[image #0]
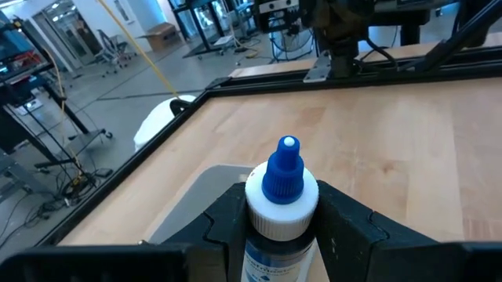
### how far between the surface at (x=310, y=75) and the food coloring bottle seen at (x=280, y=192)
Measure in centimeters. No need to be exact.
52cm

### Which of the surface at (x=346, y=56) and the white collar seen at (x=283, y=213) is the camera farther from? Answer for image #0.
the surface at (x=346, y=56)

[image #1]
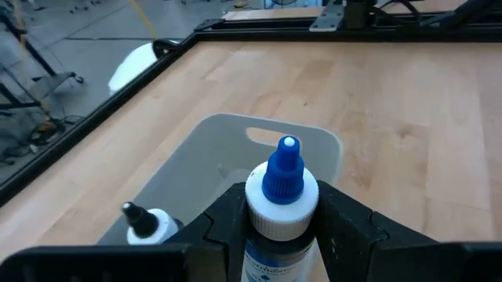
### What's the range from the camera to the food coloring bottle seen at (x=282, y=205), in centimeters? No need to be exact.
9cm

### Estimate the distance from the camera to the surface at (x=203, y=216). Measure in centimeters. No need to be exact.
7cm

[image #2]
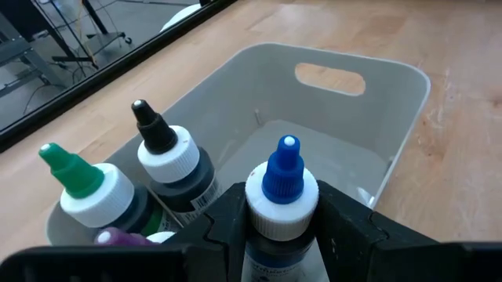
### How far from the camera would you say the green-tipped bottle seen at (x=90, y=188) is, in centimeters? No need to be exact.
11cm

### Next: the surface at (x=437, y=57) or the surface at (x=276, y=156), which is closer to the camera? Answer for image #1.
the surface at (x=276, y=156)

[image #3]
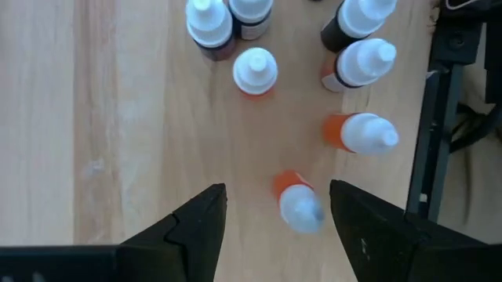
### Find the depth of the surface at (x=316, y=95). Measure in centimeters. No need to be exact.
14cm

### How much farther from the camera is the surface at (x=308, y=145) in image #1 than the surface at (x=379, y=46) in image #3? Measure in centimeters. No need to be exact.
13cm

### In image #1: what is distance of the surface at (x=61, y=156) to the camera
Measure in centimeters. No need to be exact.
41cm

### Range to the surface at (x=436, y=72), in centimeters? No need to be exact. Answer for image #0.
43cm

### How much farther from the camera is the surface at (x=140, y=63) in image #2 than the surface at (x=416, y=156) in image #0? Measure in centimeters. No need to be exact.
12cm

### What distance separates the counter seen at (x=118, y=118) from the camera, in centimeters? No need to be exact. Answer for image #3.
13cm

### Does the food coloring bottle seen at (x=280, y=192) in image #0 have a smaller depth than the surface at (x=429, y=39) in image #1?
yes

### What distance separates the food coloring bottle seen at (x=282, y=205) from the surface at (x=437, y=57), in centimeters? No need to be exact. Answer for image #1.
42cm

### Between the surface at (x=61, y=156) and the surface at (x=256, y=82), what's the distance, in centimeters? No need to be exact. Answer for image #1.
34cm

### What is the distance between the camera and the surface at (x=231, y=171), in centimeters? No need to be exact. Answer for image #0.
30cm

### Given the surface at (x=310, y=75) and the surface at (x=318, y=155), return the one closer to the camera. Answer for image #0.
the surface at (x=318, y=155)

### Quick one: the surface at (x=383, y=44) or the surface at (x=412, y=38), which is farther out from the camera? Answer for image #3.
the surface at (x=412, y=38)

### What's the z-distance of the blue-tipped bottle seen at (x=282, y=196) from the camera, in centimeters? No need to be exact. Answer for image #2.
9cm

